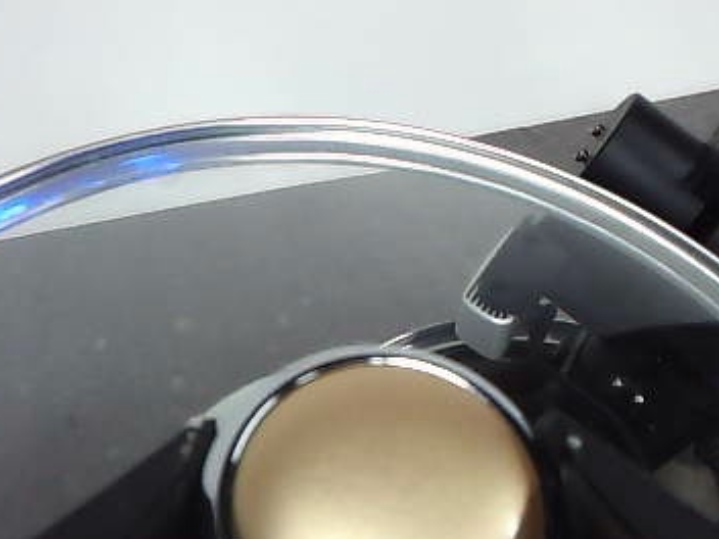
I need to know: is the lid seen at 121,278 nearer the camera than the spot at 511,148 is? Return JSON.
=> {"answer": true}
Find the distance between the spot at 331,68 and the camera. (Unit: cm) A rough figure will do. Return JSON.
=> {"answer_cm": 87}
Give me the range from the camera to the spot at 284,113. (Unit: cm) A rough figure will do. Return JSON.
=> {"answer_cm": 88}
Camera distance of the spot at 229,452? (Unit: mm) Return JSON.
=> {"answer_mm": 110}
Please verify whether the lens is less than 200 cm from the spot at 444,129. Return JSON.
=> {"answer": true}
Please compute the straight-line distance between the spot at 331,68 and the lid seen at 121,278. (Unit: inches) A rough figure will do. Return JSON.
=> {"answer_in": 11}
